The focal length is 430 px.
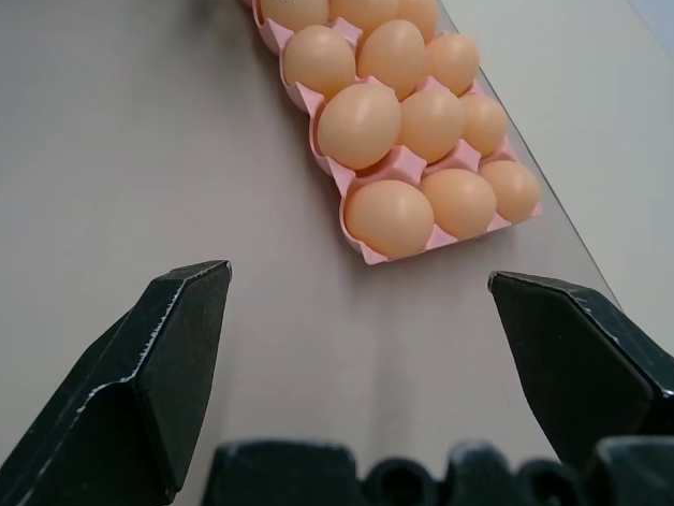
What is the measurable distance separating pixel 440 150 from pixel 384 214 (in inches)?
2.48

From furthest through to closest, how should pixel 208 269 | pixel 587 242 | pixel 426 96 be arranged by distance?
pixel 587 242, pixel 426 96, pixel 208 269

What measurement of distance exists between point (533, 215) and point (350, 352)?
0.146 metres

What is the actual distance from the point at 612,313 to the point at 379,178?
0.158 metres

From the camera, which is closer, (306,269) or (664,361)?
(664,361)

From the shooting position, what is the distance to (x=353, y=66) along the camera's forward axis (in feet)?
0.754

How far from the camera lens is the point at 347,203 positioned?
8.35 inches

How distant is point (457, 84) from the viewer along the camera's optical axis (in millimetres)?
273

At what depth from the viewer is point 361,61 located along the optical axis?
0.249 meters

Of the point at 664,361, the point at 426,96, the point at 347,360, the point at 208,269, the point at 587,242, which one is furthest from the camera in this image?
the point at 587,242

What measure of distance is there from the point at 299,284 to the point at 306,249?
20 mm

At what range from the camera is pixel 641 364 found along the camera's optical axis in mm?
60

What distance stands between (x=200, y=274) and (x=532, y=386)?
7.1cm

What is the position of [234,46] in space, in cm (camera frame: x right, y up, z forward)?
(-6.3, 12.6, 25.7)

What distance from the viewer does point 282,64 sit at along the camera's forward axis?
22.5cm

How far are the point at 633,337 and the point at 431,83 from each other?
225 mm

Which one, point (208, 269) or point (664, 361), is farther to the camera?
point (208, 269)

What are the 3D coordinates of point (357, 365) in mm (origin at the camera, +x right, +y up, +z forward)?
(10, -52, 197)

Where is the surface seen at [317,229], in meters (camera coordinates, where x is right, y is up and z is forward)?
(-0.011, 0.013, 0.225)

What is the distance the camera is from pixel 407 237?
19.9cm

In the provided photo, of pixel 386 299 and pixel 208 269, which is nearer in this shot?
pixel 208 269

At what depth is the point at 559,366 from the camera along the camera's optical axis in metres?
0.076

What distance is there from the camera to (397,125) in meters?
0.214
